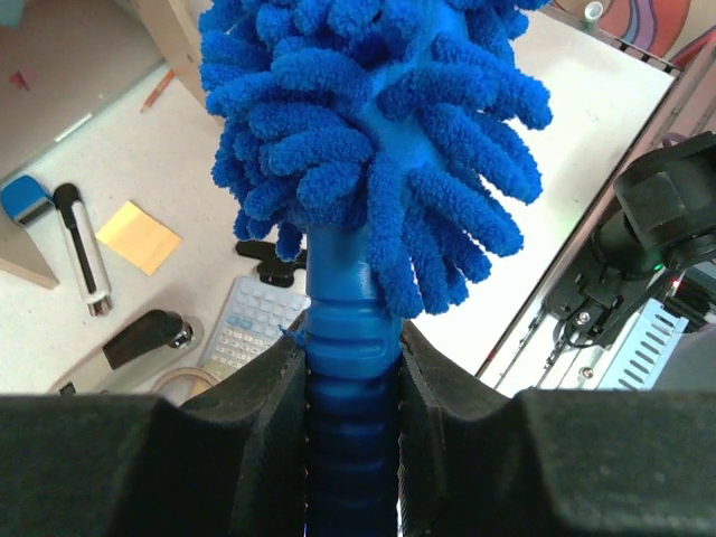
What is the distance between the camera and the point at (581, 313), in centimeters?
It's roughly 41.0 cm from the lens.
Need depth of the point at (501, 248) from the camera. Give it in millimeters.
87 mm from the camera.
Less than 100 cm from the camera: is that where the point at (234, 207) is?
Yes
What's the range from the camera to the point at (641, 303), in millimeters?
It's 415 mm away.
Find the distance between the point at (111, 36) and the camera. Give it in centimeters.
Depth: 55.7 cm.
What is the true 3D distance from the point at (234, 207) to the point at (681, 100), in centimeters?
It's about 52.5 cm.
